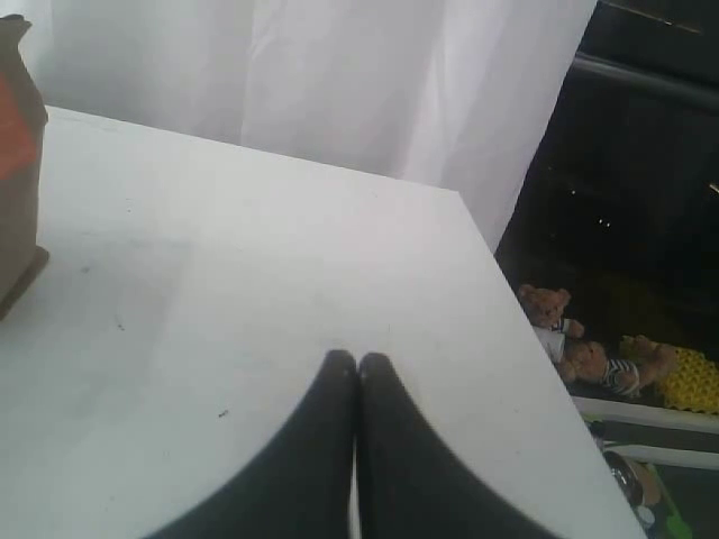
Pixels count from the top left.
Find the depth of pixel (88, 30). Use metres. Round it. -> 0.70
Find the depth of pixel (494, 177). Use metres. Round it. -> 0.85
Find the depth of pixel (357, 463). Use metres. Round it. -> 0.10
